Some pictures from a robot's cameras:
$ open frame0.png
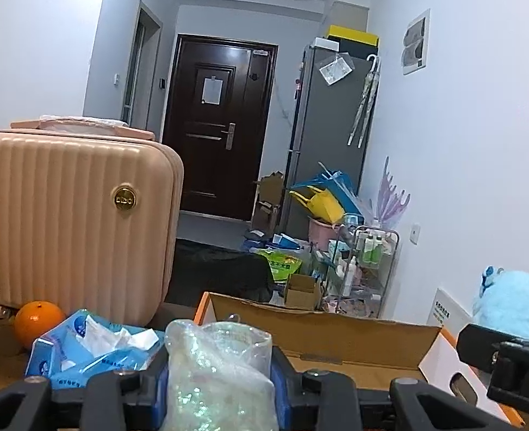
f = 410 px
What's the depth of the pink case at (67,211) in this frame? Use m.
0.43

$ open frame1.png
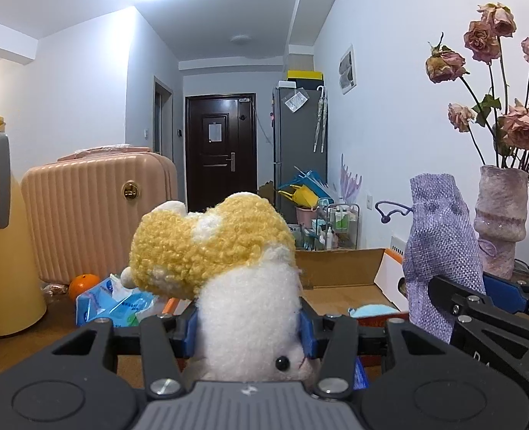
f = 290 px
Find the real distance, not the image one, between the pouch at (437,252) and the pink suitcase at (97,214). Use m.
0.46

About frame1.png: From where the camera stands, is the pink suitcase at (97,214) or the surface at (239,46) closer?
pink suitcase at (97,214)

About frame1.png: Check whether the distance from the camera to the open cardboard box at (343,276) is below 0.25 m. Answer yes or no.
no

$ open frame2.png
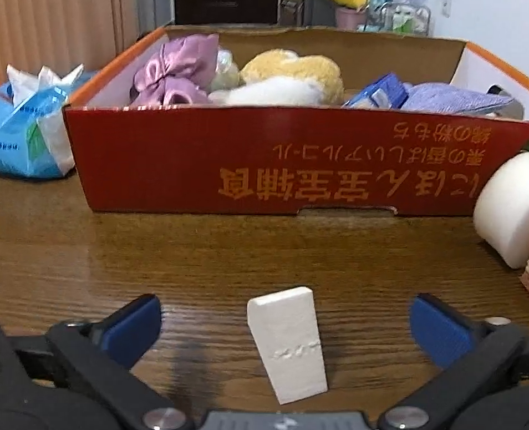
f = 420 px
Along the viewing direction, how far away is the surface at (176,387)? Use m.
0.15

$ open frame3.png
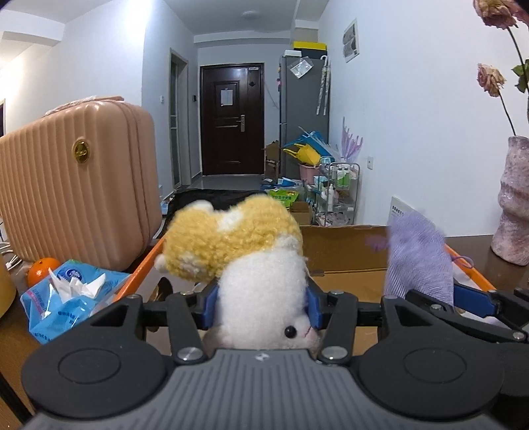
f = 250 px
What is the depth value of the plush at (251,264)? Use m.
0.12

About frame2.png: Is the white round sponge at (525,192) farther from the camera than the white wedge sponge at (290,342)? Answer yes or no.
yes

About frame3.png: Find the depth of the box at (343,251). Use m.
0.31

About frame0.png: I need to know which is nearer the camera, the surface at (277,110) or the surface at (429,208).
surface at (429,208)

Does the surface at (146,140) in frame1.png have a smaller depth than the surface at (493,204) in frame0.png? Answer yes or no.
no

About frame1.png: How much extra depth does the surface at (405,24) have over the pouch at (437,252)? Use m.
0.93

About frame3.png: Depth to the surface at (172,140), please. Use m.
3.27

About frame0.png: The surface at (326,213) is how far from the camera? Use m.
2.63

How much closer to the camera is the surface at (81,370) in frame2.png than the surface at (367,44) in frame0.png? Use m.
2.89

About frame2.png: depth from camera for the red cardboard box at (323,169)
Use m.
0.22

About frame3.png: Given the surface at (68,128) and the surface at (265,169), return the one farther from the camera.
surface at (265,169)

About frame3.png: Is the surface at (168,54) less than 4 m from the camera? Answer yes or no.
yes

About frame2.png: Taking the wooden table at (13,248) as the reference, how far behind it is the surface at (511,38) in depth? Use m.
0.81

